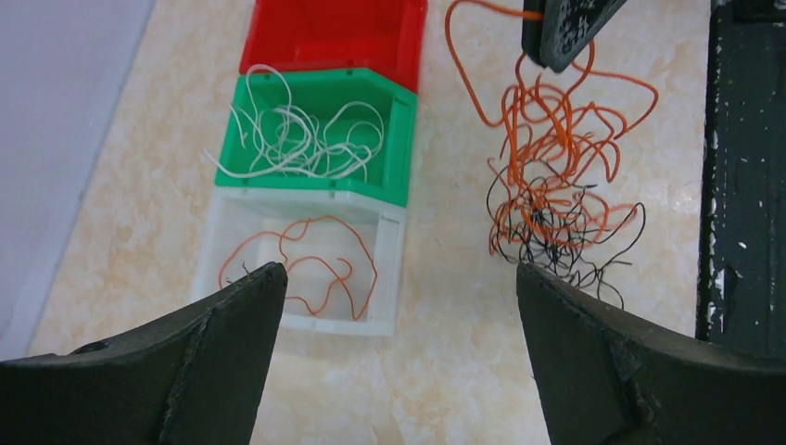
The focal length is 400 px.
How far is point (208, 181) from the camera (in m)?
0.484
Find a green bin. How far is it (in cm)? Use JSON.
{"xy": [398, 148], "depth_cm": 39.1}
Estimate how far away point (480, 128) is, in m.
0.421
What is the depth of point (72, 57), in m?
0.520
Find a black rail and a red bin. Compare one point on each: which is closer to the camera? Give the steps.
Black rail: at (741, 185), depth ≈ 34.9 cm
Red bin: at (334, 32), depth ≈ 46.5 cm
Depths: 34.9 < 46.5
Closer to the camera: black rail
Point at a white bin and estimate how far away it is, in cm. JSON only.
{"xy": [306, 324], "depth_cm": 33.2}
